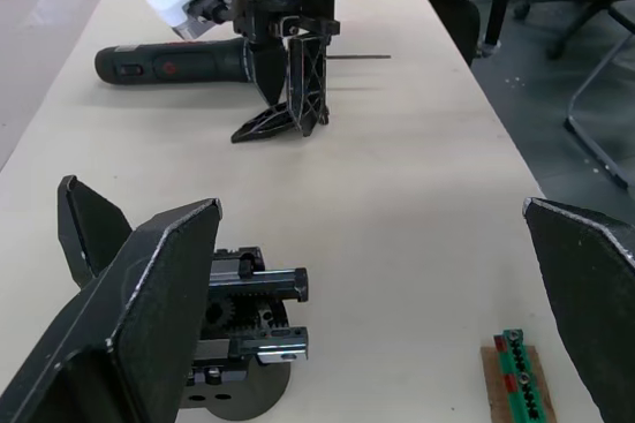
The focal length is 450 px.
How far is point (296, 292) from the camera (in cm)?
18.9
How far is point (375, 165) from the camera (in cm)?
33.1
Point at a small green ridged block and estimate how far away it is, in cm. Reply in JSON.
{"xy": [524, 397], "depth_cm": 20.4}
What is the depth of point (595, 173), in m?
1.19
